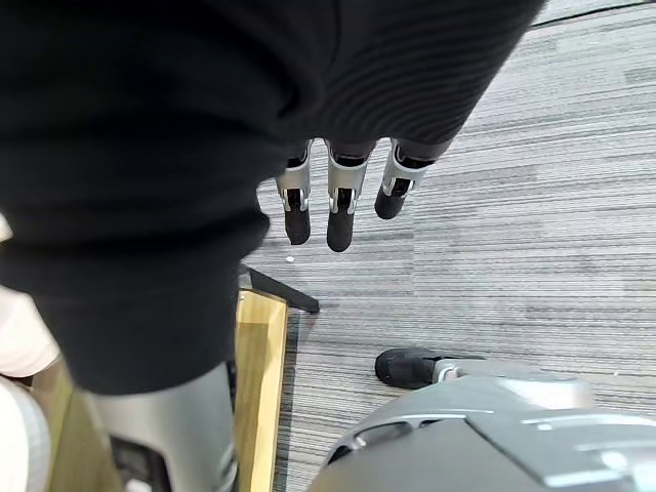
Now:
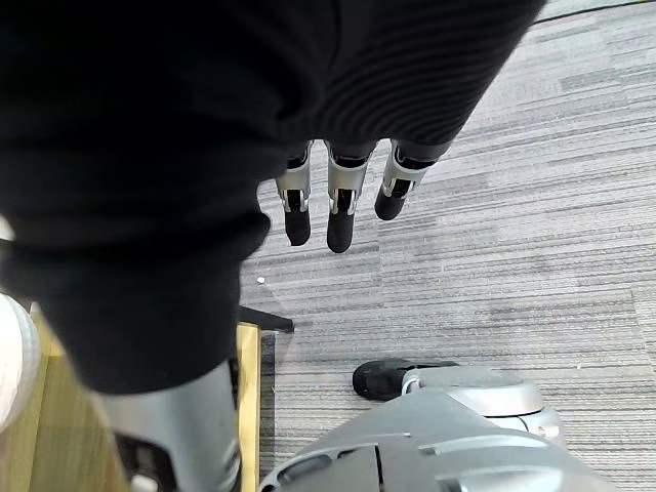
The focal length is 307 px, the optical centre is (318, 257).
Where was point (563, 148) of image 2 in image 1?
[622, 143]
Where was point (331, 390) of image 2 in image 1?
[352, 373]
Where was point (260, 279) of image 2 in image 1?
[289, 258]
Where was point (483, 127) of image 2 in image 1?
[536, 117]
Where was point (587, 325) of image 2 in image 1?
[630, 331]
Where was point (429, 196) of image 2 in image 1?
[472, 185]
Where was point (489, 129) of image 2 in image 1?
[543, 119]
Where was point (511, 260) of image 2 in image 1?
[554, 258]
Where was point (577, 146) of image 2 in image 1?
[638, 142]
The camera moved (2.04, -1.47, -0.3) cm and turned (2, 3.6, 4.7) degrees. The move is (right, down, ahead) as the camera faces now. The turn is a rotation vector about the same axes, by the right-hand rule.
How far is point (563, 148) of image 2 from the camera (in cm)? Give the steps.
Match in image 1: (622, 143)
Lens distortion: too large to triangulate
Depth by eye ≈ 50.3 cm
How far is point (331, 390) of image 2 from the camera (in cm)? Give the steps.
Match in image 1: (352, 373)
Lens distortion: small
With the camera's turn undone = (352, 373) rotated by (-2, -3.6, -4.7) degrees = (343, 382)
Disparity in x = 343 - 331 = 12 px
Pixels from centre = 343 - 318 = 25 px
Depth = (focal length * move right - pixels from centre * move ahead) / disparity = (307 * 2.04 - 25 * (-0.3)) / 12 = (626.28 - (-7.5)) / 12 = 633.78 / 12 = 52.8 cm
